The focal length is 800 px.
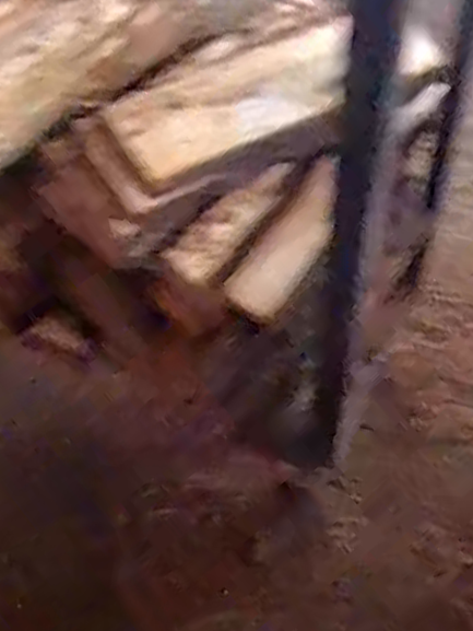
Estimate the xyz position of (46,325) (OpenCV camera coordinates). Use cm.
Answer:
(-28.9, 1.7, 122.3)

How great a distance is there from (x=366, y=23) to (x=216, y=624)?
959mm

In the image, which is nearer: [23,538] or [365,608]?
[23,538]

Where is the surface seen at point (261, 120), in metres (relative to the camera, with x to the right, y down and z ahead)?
(0.034, -0.257, 1.106)

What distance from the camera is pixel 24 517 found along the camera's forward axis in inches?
44.36

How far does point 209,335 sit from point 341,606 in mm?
609

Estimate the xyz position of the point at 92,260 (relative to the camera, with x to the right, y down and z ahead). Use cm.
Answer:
(-19.4, -7.1, 109.2)

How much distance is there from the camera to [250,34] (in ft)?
3.829

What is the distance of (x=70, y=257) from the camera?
1108 millimetres

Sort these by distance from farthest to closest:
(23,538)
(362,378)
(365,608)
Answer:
(365,608)
(362,378)
(23,538)

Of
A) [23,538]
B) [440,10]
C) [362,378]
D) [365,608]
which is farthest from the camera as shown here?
[365,608]

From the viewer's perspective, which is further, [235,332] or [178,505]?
[178,505]

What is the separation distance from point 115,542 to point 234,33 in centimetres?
75.5

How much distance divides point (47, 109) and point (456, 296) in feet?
2.927

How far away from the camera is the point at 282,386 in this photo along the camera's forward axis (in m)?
1.128

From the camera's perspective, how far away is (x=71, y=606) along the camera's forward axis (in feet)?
3.891

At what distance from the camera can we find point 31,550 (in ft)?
3.670

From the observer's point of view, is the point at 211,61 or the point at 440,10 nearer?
the point at 440,10

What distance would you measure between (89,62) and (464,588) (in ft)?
3.382

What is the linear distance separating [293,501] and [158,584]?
26.3cm

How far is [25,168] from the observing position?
1.047 metres

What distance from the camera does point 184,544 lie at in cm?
129.0

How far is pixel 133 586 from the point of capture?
1.242 m
